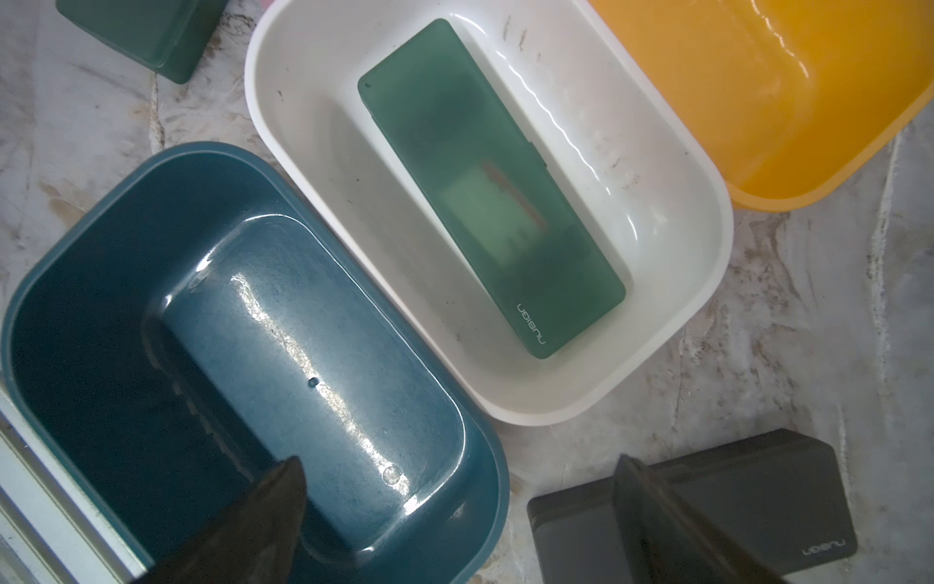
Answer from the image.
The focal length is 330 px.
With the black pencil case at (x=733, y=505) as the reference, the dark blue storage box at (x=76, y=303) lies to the left in the picture.
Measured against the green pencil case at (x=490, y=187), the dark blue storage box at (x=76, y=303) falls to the left in the image.
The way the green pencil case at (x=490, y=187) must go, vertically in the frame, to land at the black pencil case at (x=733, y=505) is down.
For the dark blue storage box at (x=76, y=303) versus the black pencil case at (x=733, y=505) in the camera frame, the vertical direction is up.
